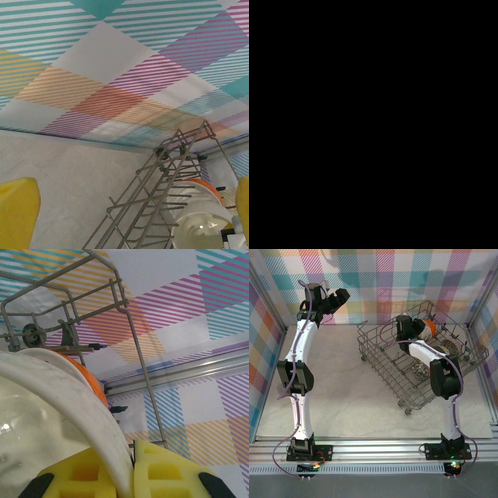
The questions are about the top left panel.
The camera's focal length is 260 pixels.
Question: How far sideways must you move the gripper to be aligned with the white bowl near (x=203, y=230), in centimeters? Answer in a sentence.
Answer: The lateral offset of the white bowl near (x=203, y=230) from the gripper fingertips is 11.9 centimeters right.

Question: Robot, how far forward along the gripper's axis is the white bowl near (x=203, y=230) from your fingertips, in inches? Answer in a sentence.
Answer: The along-axis distance from the fingertips to the white bowl near (x=203, y=230) works out to 8.8 inches.

